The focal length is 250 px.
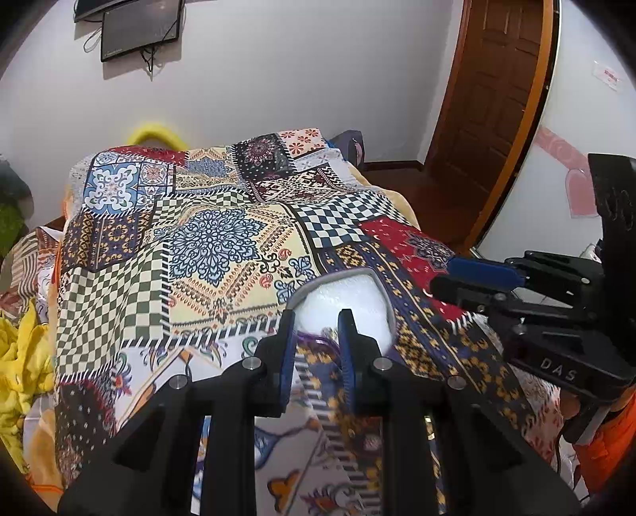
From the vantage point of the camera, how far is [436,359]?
0.202 metres

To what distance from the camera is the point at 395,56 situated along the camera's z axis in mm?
1182

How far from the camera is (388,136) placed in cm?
169.6

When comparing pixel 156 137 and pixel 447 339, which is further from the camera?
pixel 156 137

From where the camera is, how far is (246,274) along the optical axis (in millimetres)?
254

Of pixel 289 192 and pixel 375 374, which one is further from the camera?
pixel 289 192

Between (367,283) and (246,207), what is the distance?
0.211 m

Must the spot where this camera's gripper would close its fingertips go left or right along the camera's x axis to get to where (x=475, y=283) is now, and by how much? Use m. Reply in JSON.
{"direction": "right", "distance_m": 0.093}

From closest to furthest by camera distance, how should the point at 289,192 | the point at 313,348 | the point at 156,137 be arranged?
the point at 313,348 < the point at 289,192 < the point at 156,137

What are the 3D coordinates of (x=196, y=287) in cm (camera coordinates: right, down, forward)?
(-13.0, 3.3, 23.7)

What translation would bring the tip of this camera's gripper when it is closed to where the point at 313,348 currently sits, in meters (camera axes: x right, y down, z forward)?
(-0.005, 0.050, 0.083)

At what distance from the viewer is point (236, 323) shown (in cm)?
21.9

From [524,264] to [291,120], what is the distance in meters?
1.437

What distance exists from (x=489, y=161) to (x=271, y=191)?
165.2cm

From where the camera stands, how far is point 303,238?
0.988 feet

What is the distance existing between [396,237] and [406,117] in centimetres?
177.1

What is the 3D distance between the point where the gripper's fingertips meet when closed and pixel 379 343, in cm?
8.8

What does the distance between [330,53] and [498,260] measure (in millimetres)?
1459

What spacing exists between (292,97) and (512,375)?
147.5 centimetres

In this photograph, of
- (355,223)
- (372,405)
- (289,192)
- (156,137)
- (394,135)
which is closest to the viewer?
(372,405)

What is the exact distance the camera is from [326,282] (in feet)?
0.791

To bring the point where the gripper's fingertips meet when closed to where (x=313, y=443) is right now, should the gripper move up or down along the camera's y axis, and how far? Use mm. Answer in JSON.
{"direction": "down", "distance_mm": 114}

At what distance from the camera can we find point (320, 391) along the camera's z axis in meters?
0.189

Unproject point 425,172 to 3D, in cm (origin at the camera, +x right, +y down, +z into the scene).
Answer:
(97.0, -75.5, 197.9)

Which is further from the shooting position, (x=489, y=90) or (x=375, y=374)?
(x=489, y=90)

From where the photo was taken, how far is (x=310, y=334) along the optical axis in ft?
0.658

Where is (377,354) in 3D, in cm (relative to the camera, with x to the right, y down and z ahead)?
(2.3, 3.8, 8.7)
